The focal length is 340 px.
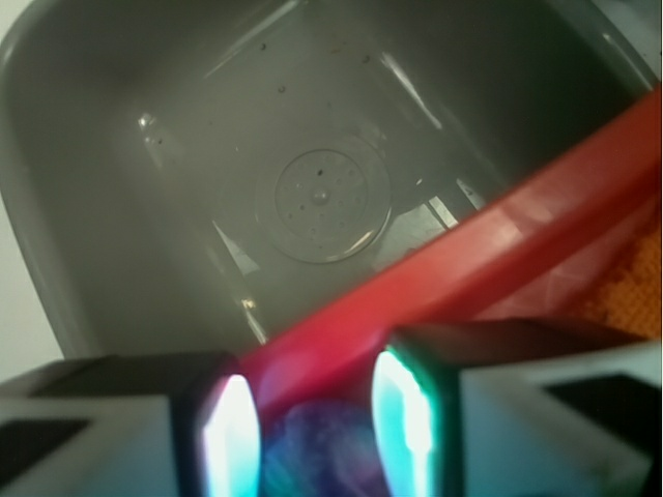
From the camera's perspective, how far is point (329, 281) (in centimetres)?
14.5

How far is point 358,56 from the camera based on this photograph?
0.504ft

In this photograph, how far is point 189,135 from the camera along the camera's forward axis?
6.39 inches

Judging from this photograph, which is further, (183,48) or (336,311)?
(183,48)

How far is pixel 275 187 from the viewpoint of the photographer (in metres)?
0.154

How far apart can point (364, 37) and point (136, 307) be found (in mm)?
149

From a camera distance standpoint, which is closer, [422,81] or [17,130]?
[17,130]

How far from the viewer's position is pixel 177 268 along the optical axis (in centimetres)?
14.6

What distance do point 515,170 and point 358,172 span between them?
0.062m

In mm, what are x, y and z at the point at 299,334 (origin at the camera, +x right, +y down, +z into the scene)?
(-3, 16, 67)

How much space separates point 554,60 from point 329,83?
0.092m

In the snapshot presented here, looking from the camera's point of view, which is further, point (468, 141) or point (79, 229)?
point (468, 141)

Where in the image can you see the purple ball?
(311, 455)

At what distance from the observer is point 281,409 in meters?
0.066

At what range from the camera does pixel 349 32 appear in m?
0.155

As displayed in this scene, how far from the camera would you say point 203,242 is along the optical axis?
0.500 ft

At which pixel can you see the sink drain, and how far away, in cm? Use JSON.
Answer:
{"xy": [323, 203], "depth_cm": 15.0}

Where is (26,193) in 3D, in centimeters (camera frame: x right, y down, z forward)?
(-9.5, -2.0, 10.6)
